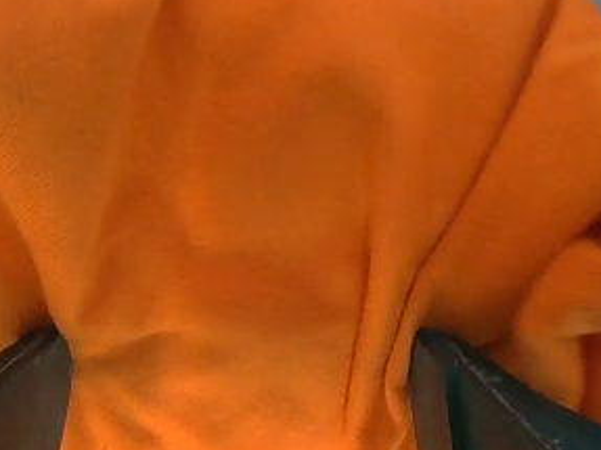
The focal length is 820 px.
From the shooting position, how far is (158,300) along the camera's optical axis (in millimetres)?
133

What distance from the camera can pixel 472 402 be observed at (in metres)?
0.118

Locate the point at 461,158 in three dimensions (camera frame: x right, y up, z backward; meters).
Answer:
(0.026, 0.011, -0.133)

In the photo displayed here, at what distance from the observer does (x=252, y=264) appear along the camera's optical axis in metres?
0.134

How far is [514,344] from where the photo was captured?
137 millimetres

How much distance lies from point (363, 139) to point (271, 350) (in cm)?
3.8

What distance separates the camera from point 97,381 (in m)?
0.137

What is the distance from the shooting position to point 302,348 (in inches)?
5.44

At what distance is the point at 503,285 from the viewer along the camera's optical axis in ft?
0.446

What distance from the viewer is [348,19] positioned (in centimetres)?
12.8

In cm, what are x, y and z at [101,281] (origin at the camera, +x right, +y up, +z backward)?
(-3.2, -0.9, -13.1)

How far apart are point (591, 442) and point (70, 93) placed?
8.4 centimetres

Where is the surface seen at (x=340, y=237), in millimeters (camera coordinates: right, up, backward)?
(6, -2, -135)

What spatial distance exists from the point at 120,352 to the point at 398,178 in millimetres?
54

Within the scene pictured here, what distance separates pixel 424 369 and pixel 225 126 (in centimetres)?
5.2

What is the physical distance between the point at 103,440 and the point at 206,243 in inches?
1.58

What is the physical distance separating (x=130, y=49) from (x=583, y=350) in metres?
0.088

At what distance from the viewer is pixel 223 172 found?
0.433 feet
